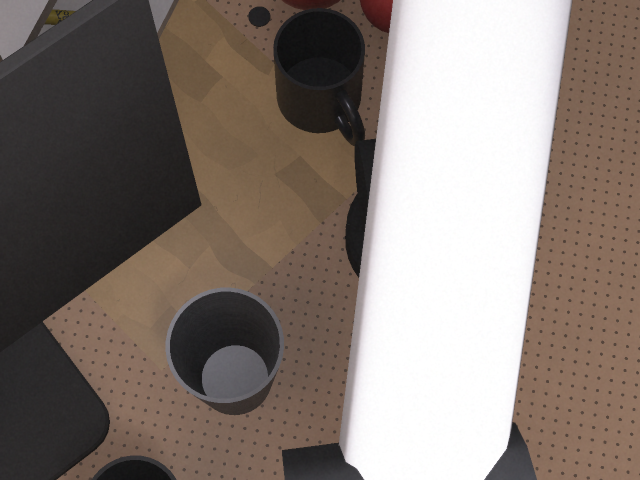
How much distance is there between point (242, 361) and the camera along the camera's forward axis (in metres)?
0.931

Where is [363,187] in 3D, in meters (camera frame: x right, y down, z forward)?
(0.031, -0.037, 0.839)

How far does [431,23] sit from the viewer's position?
402 mm

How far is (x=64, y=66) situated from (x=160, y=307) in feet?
1.233

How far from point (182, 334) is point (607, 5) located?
486mm

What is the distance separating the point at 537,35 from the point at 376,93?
2.016 ft

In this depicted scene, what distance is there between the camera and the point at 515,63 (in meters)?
0.399

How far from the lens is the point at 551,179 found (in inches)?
38.84

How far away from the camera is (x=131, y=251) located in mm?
867

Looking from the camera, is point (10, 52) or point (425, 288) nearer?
point (425, 288)

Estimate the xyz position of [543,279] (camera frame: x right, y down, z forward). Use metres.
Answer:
(0.182, 0.032, 0.958)

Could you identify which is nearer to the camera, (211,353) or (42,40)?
(42,40)

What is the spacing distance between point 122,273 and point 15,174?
308mm

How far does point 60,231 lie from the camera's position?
29.77 inches

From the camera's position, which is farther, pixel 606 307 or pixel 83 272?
pixel 606 307

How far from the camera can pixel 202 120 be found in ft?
3.290

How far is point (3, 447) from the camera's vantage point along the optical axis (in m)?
0.902

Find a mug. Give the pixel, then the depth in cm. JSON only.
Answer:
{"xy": [320, 62], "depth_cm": 101.6}
